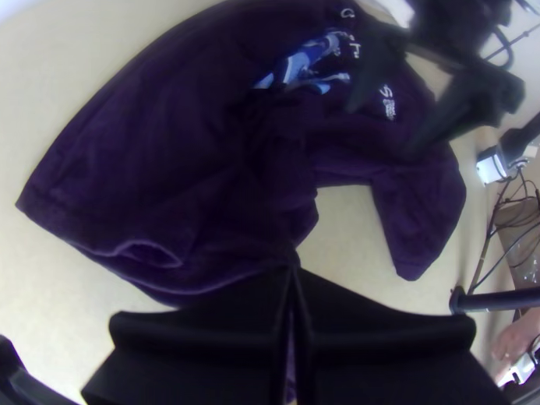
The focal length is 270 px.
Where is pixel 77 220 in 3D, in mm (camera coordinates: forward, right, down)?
(170, -151, 14)

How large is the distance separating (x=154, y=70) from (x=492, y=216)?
644mm

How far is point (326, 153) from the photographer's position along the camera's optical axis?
268 millimetres

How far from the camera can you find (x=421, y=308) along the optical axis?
284 millimetres

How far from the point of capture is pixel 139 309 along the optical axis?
18.1cm

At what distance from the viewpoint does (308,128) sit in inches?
10.66

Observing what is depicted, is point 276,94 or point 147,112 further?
point 276,94

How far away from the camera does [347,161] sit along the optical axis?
272 millimetres

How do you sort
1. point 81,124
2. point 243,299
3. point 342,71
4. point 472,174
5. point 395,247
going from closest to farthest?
point 243,299 → point 81,124 → point 395,247 → point 342,71 → point 472,174

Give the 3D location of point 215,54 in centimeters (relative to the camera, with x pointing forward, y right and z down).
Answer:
(24.0, -5.8, -15.1)

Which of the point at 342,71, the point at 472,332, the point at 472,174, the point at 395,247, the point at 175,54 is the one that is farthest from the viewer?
the point at 472,174

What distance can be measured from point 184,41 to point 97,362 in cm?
30.7

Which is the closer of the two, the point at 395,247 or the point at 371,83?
the point at 371,83

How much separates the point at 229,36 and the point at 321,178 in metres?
0.19

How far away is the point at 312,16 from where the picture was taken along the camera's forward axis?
0.31 m

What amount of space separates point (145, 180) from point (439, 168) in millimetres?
385

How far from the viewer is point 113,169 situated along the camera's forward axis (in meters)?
0.20

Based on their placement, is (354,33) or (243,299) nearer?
(243,299)

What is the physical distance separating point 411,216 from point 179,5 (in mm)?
405

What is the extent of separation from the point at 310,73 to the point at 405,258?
24.7 cm

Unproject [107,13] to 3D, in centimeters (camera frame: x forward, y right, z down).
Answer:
(23.7, -21.8, -24.5)

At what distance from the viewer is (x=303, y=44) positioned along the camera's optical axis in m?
0.28

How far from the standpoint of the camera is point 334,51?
0.35 metres
